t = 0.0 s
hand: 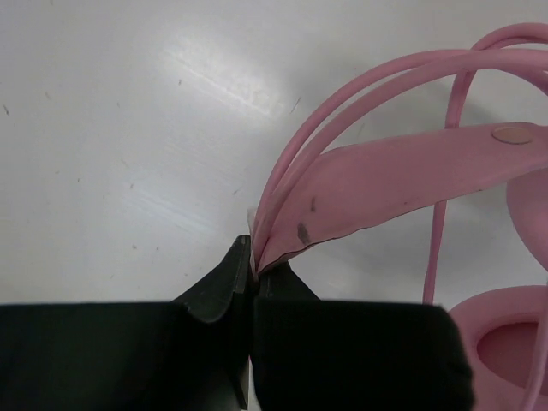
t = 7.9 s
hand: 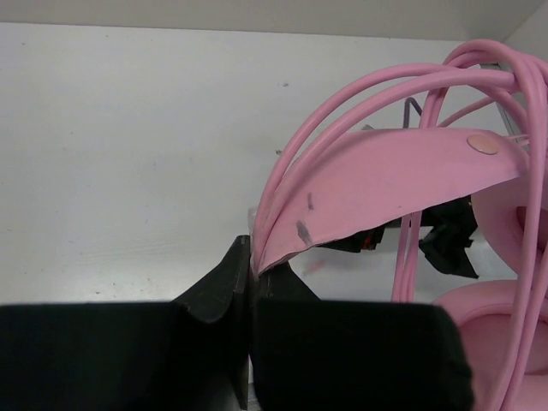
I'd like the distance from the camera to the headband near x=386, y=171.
4.2 in
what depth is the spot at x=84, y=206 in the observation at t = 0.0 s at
14.2 in
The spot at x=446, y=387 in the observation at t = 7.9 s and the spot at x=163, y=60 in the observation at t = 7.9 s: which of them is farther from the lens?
The spot at x=163, y=60 in the observation at t = 7.9 s
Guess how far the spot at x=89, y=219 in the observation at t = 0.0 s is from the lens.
14.3 in
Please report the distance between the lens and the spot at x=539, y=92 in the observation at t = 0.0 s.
11.7 in
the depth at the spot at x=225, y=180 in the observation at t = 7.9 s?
24.2 in
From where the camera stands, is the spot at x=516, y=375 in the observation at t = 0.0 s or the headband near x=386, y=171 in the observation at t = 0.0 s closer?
The headband near x=386, y=171 in the observation at t = 0.0 s
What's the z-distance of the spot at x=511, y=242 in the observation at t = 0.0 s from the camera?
13.4 in
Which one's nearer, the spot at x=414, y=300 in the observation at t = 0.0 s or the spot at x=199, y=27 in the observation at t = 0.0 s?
The spot at x=199, y=27 in the observation at t = 0.0 s
